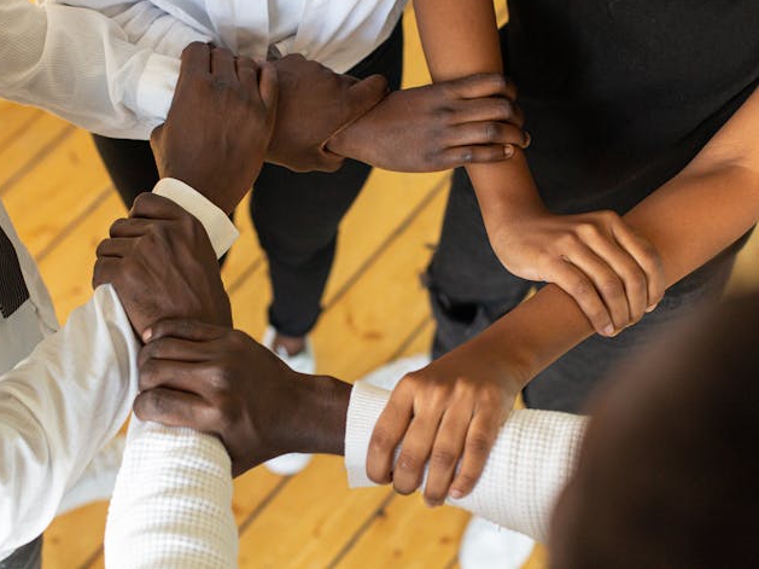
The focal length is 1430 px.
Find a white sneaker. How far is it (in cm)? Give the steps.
Pixel: (304, 369)
Edge pixels: (274, 329), (287, 475)
Apparent size = √((287 - 274)² + (475 - 329)²) = 147 px
Physical size ≈ 19.2 cm
Distance from the camera = focal length × physical size / apparent size = 1430 × 19.2 / 147 = 186.8 cm
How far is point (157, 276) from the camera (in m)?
1.18
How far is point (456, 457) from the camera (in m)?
1.13
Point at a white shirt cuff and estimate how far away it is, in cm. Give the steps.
Pixel: (200, 212)
Edge pixels: (162, 179), (233, 243)
Apparent size = √((233 - 162)² + (243 - 179)²) = 96 px
Physical size ≈ 8.2 cm
Distance from the camera = focal length × physical size / apparent size = 1430 × 8.2 / 96 = 122.1 cm
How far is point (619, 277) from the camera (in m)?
1.20
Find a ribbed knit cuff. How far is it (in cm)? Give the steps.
Pixel: (361, 429)
Edge pixels: (352, 486), (368, 384)
Apparent size = √((368 - 352)² + (486 - 384)²) = 103 px
Physical size ≈ 8.3 cm
Distance from the camera = focal length × physical size / apparent size = 1430 × 8.3 / 103 = 115.2 cm
